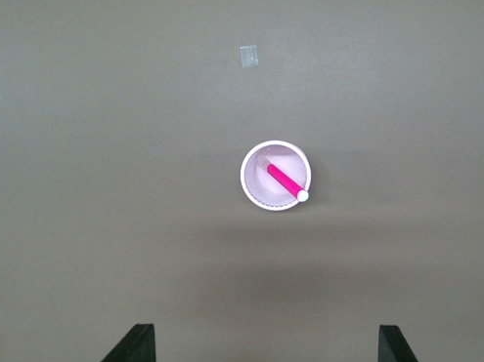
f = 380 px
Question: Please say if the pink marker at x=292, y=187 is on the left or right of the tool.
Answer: From the hand's current position, the pink marker at x=292, y=187 is to the right.

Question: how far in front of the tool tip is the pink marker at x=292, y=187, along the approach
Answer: For the fingertips to be even with the pink marker at x=292, y=187, the arm must advance 14.6 inches.

